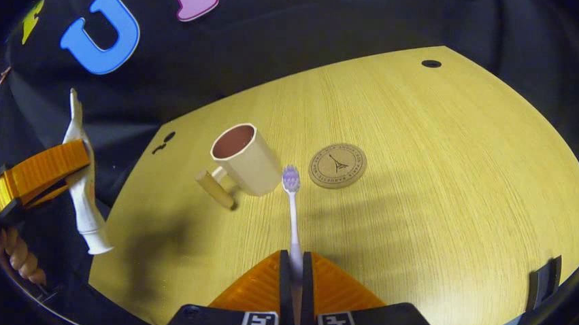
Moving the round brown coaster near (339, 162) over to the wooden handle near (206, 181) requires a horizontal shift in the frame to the left.
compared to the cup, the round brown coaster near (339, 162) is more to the right in this shot.
